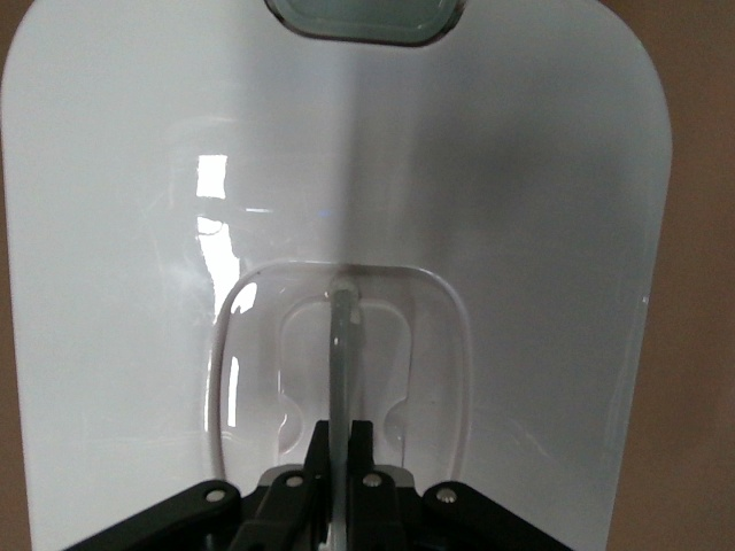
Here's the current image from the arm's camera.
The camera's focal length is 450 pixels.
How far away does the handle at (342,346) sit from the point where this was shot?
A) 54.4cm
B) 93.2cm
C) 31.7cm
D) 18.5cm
D)
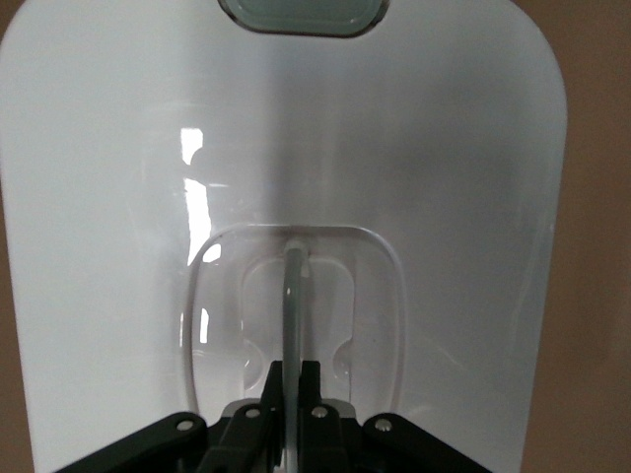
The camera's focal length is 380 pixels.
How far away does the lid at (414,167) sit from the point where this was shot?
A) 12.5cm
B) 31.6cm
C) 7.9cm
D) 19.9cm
D)
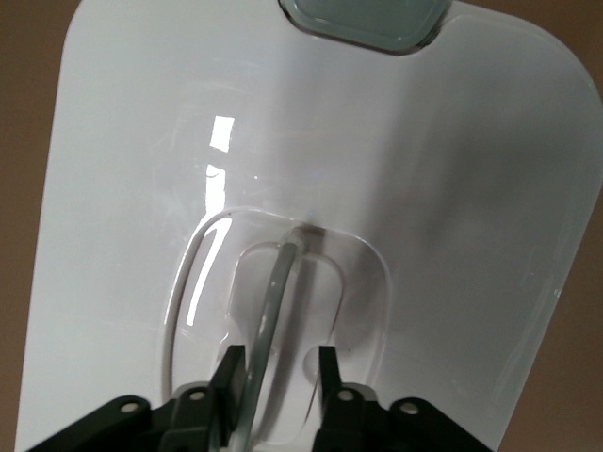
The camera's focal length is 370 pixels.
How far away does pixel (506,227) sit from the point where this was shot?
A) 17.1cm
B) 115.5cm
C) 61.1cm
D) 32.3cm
A)
